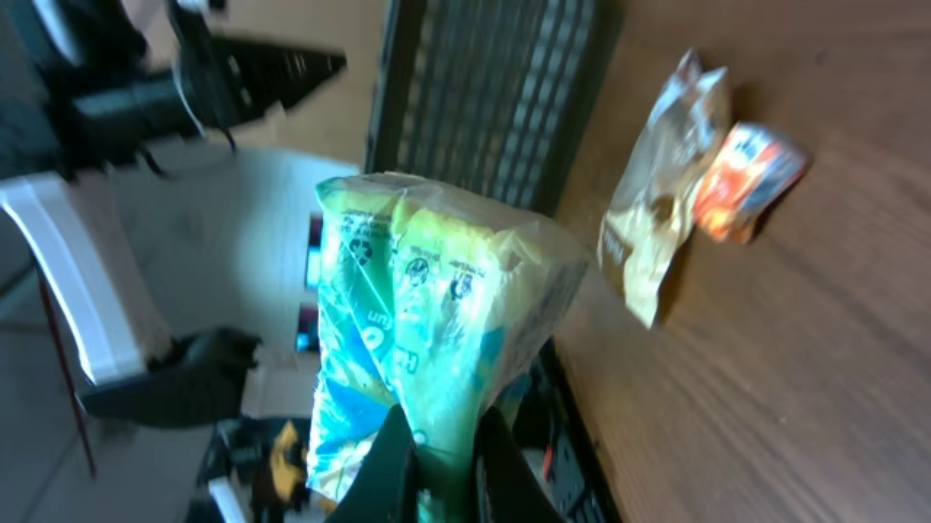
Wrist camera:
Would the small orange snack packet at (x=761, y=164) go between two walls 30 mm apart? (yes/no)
no
